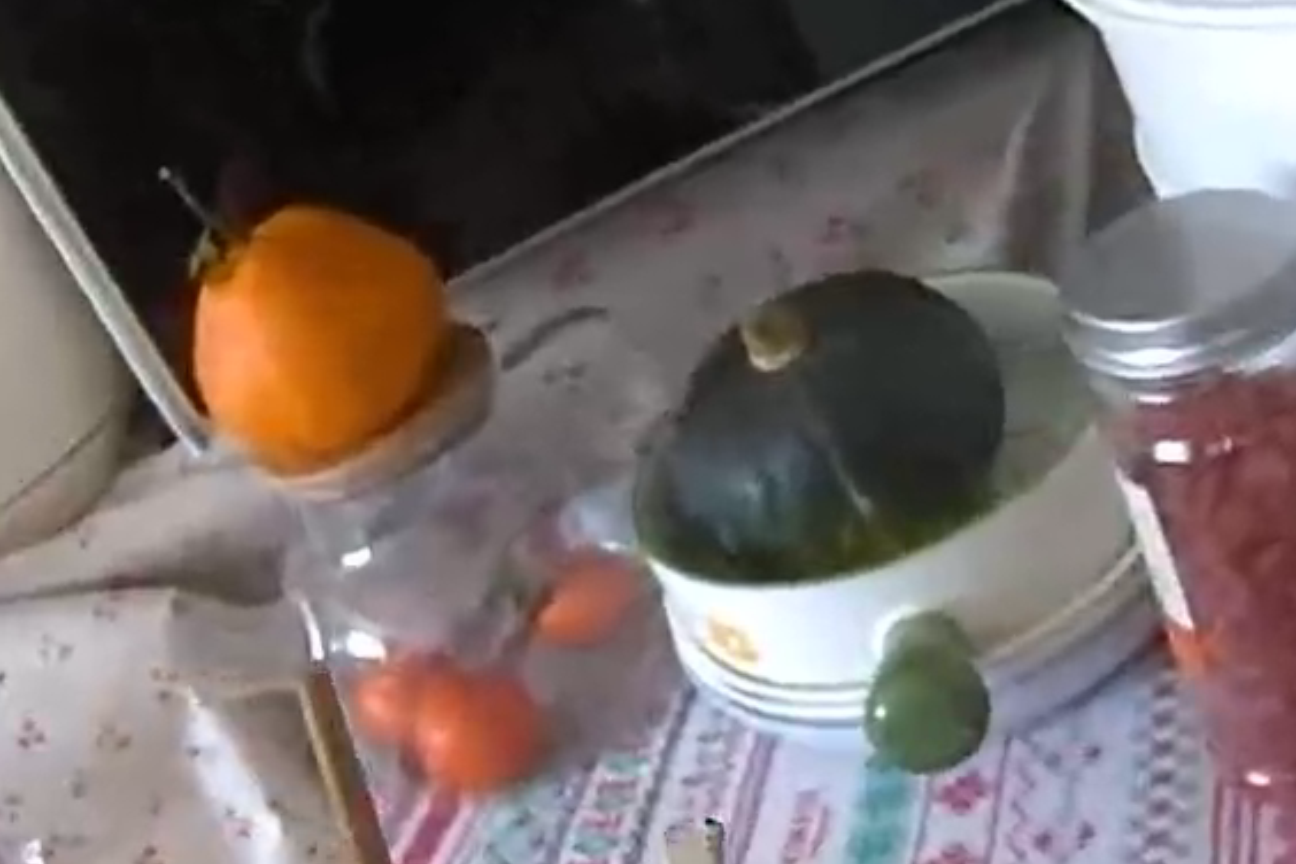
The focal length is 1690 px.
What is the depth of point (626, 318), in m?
0.633
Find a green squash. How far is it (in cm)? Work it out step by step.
Pixel: (830, 437)
Edge pixels: (641, 519), (994, 352)
Apparent size = sqrt((994 - 641)^2 + (519 - 352)^2) = 391 px
Physical size ≈ 11.6 cm
Distance from the camera = focal length * physical size / apparent size = 1690 * 11.6 / 391 = 50.1 cm
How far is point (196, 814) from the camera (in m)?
0.675
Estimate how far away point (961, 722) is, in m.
0.407
